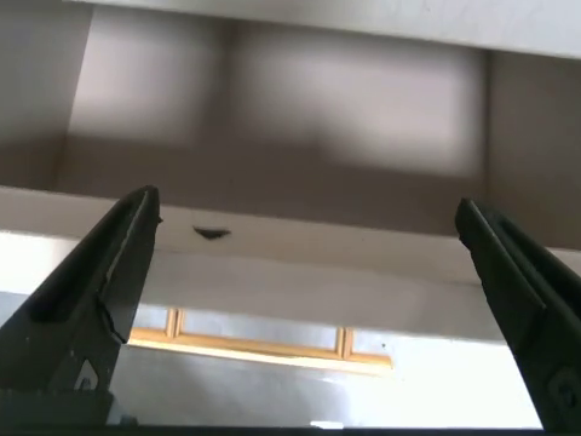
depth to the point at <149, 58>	12 inches
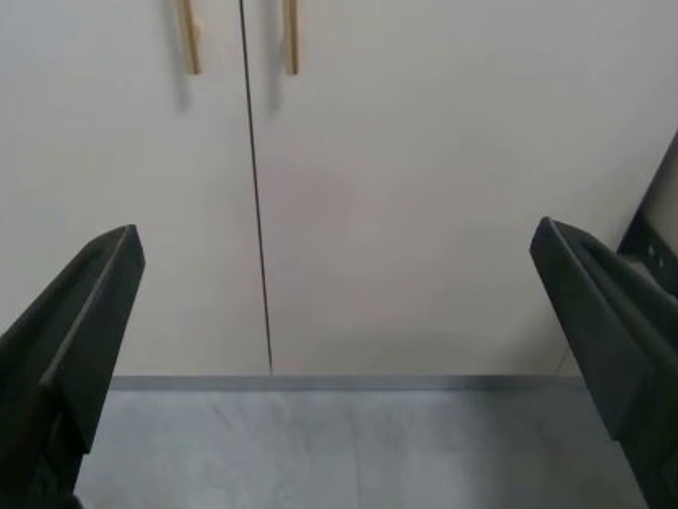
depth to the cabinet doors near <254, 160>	19 inches
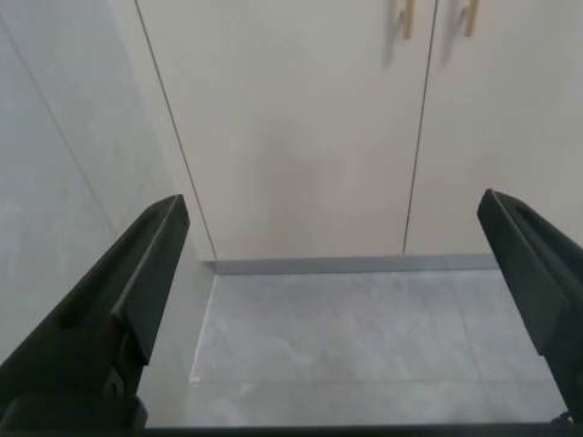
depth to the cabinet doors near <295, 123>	23 inches
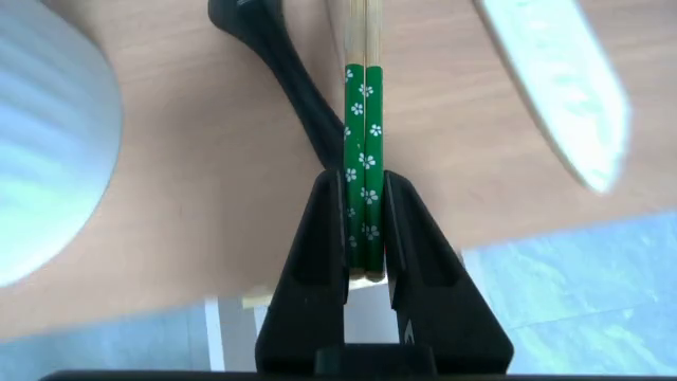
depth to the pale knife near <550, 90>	7 inches
